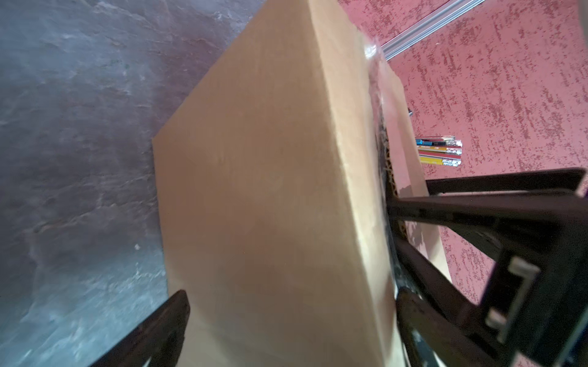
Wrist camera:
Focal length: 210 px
**Question:** camera to the spot at (x=174, y=206) distance pls
Measure in inches. Number only.
**Answer:** 5.7

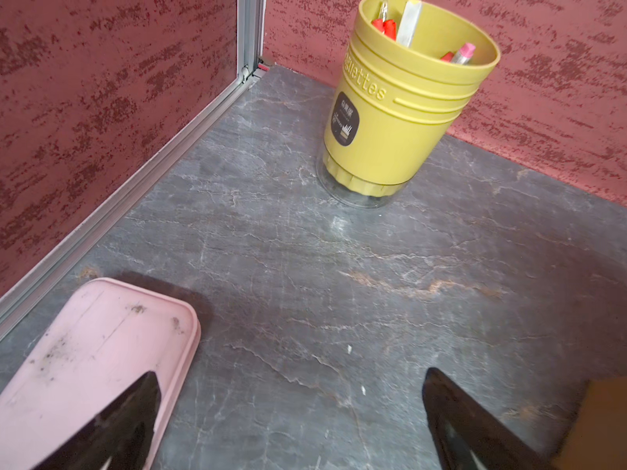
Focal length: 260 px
**Question:** camera to the spot at (x=603, y=357) distance pls
Measure in inches. Number only.
**Answer:** 11.2

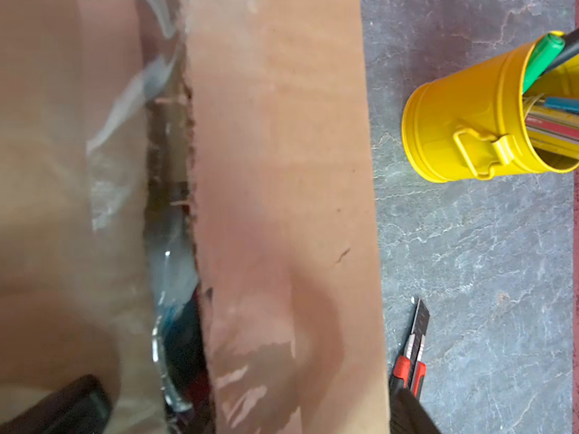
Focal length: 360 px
**Question:** camera to the spot at (x=497, y=283) distance pls
Measure in inches. Number only.
**Answer:** 15.2

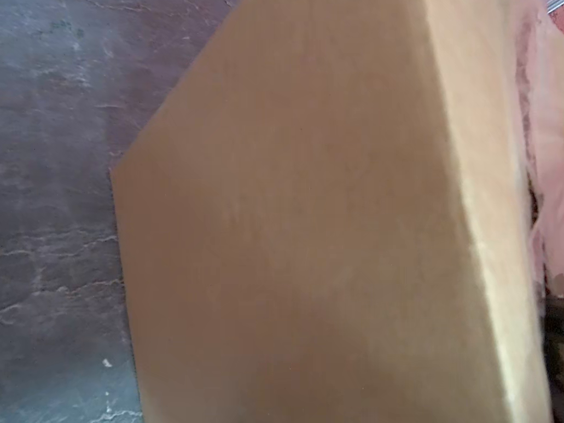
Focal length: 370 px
**Question:** camera to the spot at (x=77, y=62) distance pls
Measure in inches. Number only.
**Answer:** 7.8

